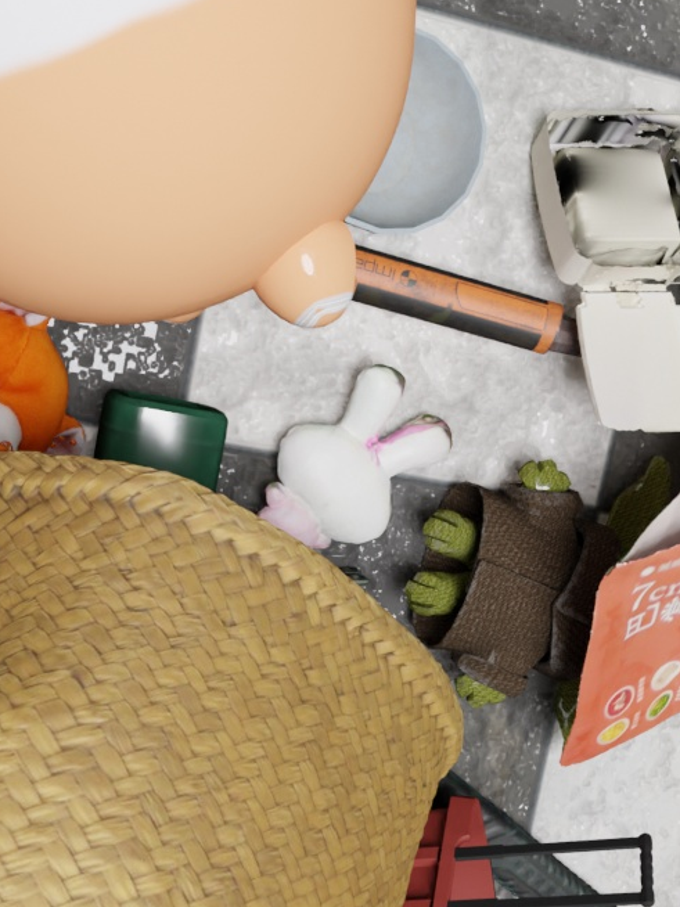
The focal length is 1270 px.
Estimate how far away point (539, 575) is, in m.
0.66
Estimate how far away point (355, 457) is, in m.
0.67
